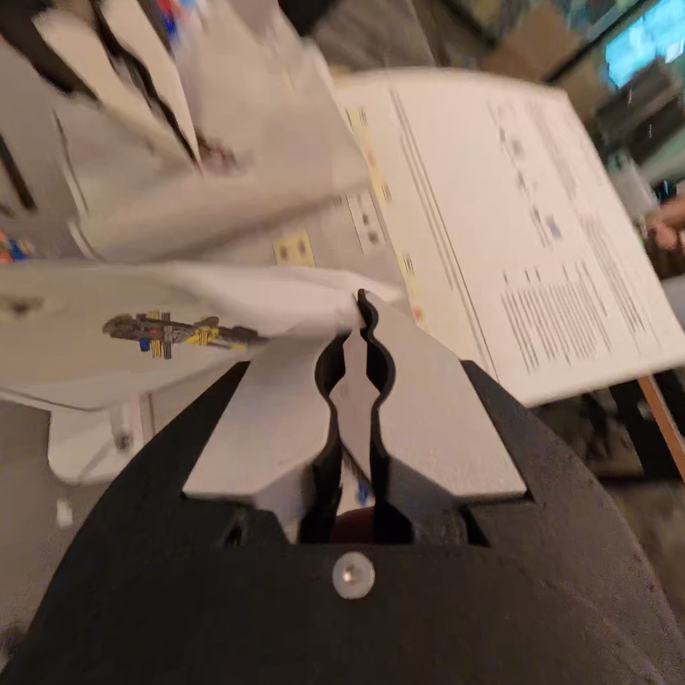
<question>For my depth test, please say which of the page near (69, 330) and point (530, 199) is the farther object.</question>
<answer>point (530, 199)</answer>
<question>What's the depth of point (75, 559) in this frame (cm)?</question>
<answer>about 5.8 cm</answer>
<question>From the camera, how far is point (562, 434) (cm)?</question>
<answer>about 227.3 cm</answer>
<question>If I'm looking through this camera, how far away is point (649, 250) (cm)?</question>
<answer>about 150.1 cm</answer>
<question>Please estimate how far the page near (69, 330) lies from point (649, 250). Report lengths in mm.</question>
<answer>about 2040 mm</answer>
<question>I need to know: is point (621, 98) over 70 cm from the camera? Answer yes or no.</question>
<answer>yes</answer>
